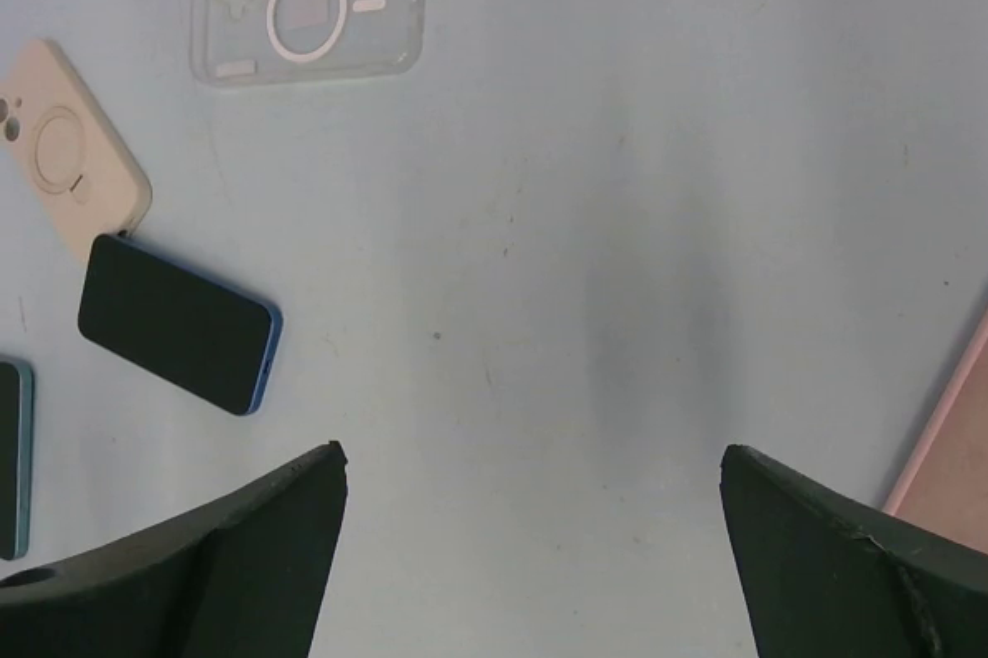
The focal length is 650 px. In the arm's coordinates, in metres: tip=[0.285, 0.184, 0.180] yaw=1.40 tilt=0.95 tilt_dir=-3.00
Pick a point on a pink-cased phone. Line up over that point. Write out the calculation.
Pink-cased phone: at (978, 484)
Going straight down, the gripper lands at: (674, 422)
Error right in the picture: about 0.122 m
Error up in the picture: about -0.023 m
Picture right, in the arm's axes = (cos(yaw), sin(yaw)) = (cos(1.40), sin(1.40)) = (0.170, 0.985)
Picture up, in the arm's axes = (-sin(yaw), cos(yaw)) = (-0.985, 0.170)
Move = error right * picture right + error up * picture up = 0.122 * (0.170, 0.985) + (-0.023) * (-0.985, 0.170) = (0.043, 0.116) m
New position = tip + move = (0.285, 0.184) + (0.043, 0.116) = (0.328, 0.300) m
Distance to move = sqrt(0.043^2 + 0.116^2) = 0.124 m
Already lined up (within 0.02 m)? 0.124 >= 0.02, so no
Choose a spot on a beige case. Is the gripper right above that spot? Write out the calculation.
Beige case: at (75, 161)
Going straight down, the gripper lands at: (674, 422)
Error right in the picture: about -0.387 m
Error up in the picture: about 0.167 m
Picture right, in the arm's axes = (cos(yaw), sin(yaw)) = (cos(1.40), sin(1.40)) = (0.170, 0.985)
Picture up, in the arm's axes = (-sin(yaw), cos(yaw)) = (-0.985, 0.170)
Move = error right * picture right + error up * picture up = -0.387 * (0.170, 0.985) + 0.167 * (-0.985, 0.170) = (-0.230, -0.353) m
New position = tip + move = (0.285, 0.184) + (-0.230, -0.353) = (0.055, -0.169) m
Distance to move = sqrt((-0.230)^2 + (-0.353)^2) = 0.421 m
Lined up (within 0.02 m)? 0.421 >= 0.02, so no
